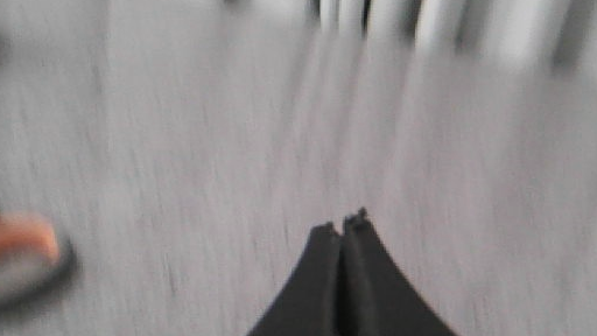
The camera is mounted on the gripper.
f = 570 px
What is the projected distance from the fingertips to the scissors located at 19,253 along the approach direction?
10.9 centimetres
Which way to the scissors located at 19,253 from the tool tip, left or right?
left
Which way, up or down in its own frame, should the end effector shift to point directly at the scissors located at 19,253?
down
